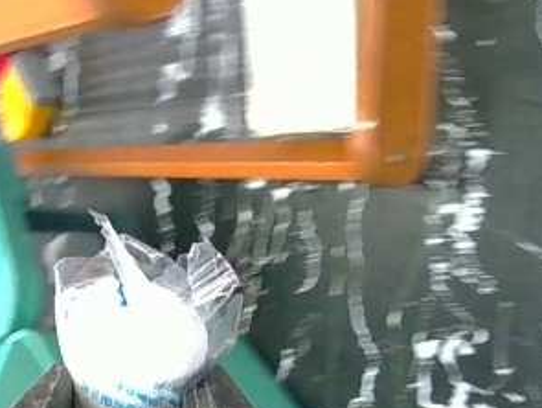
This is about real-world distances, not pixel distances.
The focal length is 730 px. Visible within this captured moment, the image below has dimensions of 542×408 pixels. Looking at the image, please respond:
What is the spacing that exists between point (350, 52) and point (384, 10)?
1.9cm

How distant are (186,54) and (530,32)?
0.633 ft

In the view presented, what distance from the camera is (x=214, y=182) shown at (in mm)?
403

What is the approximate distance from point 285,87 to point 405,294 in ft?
0.337

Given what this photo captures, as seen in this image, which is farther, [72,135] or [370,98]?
[72,135]

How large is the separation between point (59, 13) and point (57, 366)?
13.0cm

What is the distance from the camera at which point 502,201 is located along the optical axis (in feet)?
0.968

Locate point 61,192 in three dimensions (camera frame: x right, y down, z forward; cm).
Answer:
(-14.9, -0.9, 50.6)

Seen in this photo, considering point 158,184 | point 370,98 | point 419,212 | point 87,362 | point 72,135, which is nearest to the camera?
point 87,362

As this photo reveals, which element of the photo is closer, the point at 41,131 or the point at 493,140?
the point at 493,140

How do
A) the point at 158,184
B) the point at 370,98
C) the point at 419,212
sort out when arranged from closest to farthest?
the point at 370,98, the point at 419,212, the point at 158,184

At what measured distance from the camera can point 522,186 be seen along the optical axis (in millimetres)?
291

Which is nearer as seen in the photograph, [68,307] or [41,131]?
[68,307]

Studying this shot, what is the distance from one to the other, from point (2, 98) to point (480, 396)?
0.384 m

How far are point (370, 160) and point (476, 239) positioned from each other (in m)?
0.055

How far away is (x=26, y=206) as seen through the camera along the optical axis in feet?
1.238

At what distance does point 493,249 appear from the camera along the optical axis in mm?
297

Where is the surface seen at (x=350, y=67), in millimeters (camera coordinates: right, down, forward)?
(29, -52, 295)

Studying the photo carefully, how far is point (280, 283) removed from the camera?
369 millimetres

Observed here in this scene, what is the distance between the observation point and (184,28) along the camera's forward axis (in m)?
0.420

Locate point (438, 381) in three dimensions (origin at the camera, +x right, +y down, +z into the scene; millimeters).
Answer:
(70, 75, 310)

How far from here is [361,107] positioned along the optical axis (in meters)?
0.290

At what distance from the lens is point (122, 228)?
1.506 ft
